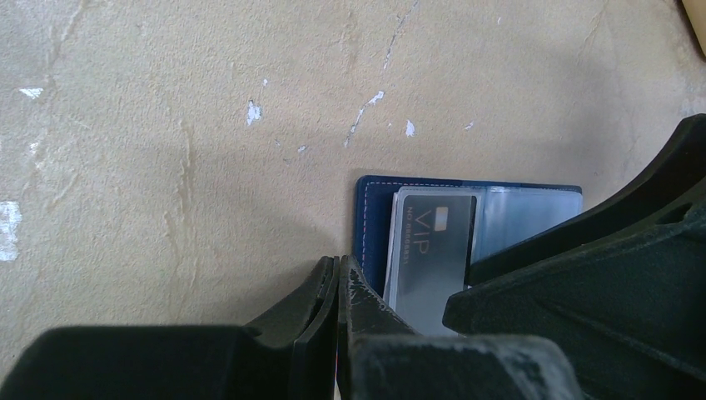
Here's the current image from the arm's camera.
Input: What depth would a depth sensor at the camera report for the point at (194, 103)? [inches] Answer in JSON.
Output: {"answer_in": 5}
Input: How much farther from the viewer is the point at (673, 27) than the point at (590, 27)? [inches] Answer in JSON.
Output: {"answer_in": 2}
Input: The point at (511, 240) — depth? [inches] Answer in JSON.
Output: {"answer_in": 8}
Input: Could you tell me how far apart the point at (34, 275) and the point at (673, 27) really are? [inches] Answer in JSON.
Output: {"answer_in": 16}
